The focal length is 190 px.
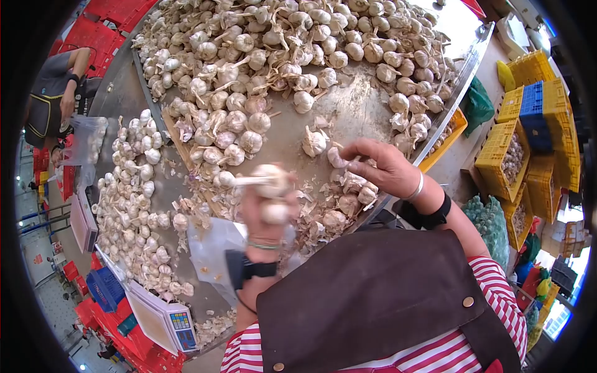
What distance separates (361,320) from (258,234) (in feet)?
0.73

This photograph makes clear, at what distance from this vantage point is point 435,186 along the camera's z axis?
0.24m

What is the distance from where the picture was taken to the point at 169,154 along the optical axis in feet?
1.58

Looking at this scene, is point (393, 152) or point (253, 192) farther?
point (253, 192)

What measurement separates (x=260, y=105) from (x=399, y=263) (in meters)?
0.41

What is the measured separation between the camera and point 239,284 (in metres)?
0.28

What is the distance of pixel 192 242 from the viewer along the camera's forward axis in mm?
471

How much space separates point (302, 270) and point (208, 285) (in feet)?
1.56

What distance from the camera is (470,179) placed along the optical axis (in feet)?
3.61

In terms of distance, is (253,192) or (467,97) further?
(467,97)

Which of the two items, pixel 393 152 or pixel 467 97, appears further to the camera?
pixel 467 97

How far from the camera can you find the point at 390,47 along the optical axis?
1.166ft

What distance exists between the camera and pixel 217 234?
0.45 meters

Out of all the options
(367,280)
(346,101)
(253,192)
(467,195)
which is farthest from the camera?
(467,195)

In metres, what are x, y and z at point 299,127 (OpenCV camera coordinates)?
(-0.015, -0.144, 0.439)

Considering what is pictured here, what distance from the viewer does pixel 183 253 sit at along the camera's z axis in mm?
501

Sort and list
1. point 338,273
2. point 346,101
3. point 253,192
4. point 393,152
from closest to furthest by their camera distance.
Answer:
point 338,273 < point 393,152 < point 253,192 < point 346,101

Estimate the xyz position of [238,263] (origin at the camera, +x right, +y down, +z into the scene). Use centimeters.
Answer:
(-11.3, 12.7, 29.0)

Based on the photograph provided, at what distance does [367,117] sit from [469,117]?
1317 mm

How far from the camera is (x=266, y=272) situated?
322 millimetres

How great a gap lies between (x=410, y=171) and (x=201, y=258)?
22.07 inches

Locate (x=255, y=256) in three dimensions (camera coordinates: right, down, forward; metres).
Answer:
(-0.087, 0.119, 0.311)

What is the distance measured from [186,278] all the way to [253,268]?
1.440 feet
